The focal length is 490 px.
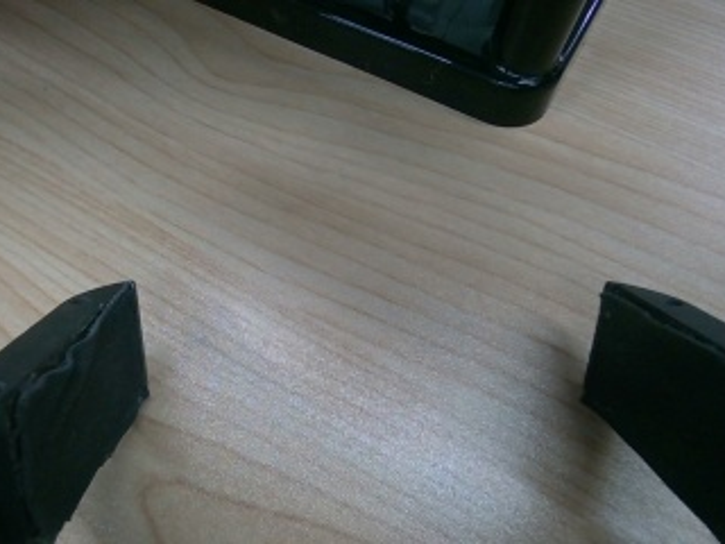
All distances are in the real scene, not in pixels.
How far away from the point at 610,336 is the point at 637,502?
3.3 centimetres

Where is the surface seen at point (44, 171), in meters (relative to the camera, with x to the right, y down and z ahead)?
(-0.080, -0.025, 0.117)

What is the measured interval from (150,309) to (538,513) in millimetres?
85

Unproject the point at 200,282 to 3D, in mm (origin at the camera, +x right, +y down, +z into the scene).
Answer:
(-36, 2, 106)

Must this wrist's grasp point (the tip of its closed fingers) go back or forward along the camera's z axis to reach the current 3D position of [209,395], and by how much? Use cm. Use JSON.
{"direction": "back", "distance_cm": 1.8}

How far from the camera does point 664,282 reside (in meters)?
0.114

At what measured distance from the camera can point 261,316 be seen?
103 millimetres

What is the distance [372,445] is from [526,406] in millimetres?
31

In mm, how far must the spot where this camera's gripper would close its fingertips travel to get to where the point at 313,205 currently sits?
26

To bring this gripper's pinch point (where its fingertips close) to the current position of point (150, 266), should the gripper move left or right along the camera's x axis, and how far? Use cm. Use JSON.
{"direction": "left", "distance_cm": 4.7}

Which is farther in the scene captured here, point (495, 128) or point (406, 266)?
point (495, 128)

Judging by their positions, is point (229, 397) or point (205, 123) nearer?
point (229, 397)

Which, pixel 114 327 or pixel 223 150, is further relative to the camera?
pixel 223 150

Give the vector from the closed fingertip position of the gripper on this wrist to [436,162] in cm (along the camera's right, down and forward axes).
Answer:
(1.9, -3.4, 1.3)

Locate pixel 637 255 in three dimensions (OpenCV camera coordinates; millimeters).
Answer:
(62, -4, 116)

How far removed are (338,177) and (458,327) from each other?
1.83 inches

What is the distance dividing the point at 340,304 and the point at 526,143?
0.066 meters

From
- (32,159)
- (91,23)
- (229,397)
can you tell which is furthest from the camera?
(91,23)

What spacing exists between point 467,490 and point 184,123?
0.109 metres

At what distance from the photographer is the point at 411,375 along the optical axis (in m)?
0.099

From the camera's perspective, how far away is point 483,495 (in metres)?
0.090

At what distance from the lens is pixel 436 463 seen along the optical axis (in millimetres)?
92

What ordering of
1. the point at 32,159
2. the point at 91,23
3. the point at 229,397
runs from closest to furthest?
the point at 229,397 < the point at 32,159 < the point at 91,23

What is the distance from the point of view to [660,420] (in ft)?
0.244

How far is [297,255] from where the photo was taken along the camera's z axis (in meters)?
0.110

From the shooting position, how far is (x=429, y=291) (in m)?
0.109

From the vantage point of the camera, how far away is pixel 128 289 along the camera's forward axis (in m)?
0.075
